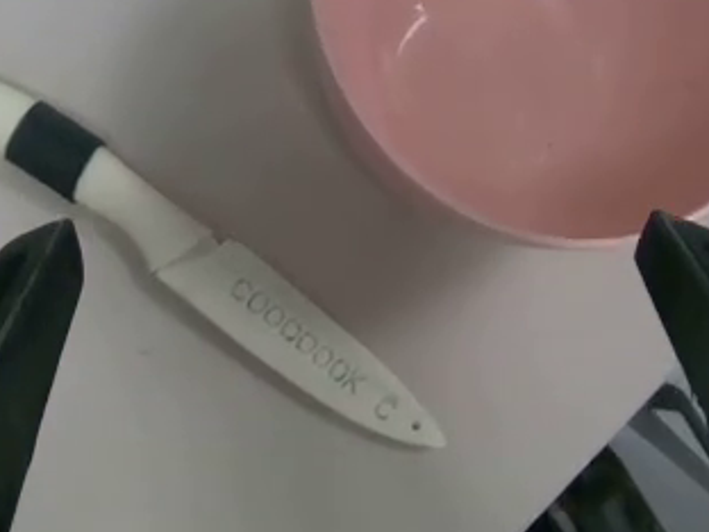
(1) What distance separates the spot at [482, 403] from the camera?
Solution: 26.8 cm
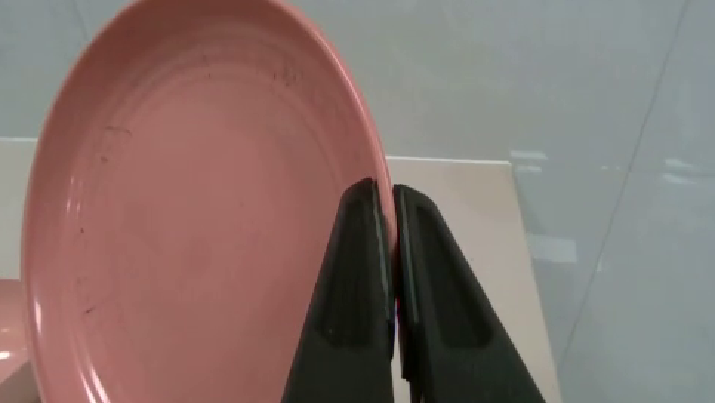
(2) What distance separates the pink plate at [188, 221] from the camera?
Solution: 17.8 cm
